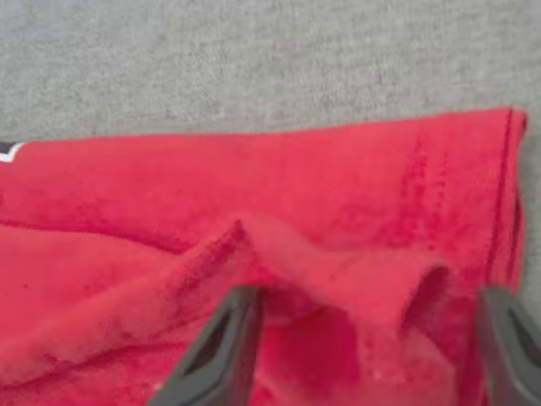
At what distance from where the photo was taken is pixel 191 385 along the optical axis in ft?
0.266

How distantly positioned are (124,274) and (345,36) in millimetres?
86

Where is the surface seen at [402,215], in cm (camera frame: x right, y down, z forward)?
(2.9, 0.2, 11.9)

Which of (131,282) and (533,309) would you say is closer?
(533,309)

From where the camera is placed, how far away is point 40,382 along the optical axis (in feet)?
0.518

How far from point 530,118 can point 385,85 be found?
0.123 feet

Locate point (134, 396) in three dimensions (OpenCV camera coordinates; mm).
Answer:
(-35, 50, 145)

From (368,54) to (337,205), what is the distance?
0.150 feet

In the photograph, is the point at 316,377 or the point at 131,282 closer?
the point at 316,377

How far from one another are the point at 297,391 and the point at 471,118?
0.072 m

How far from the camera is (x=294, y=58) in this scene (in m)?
0.159

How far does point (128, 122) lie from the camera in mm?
180

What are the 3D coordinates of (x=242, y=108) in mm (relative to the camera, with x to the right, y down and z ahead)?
(-7, -26, 161)

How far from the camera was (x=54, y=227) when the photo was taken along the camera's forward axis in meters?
0.173

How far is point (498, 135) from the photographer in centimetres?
11.4

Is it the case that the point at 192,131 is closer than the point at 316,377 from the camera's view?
No

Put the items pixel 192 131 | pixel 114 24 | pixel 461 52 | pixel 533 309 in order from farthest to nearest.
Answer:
pixel 114 24, pixel 192 131, pixel 461 52, pixel 533 309

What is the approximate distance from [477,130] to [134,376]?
4.11 inches

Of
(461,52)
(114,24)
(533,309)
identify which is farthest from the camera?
(114,24)

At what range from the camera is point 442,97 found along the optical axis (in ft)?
0.440

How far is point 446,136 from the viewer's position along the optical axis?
119mm

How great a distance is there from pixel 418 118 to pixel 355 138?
0.052 ft

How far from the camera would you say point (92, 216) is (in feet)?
0.544
